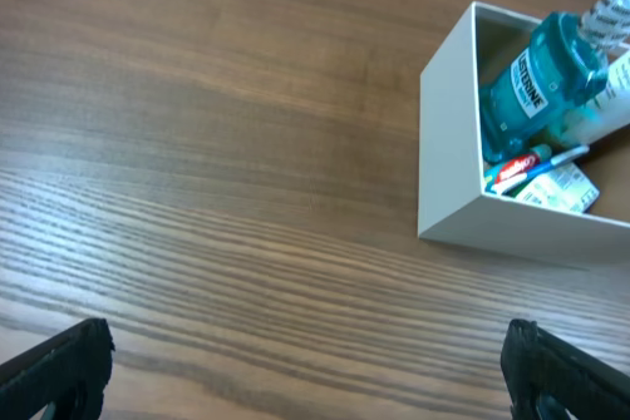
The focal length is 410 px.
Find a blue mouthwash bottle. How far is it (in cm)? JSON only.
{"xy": [552, 79], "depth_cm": 31.1}
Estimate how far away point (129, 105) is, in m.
0.359
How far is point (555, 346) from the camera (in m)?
0.076
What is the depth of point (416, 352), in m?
0.326
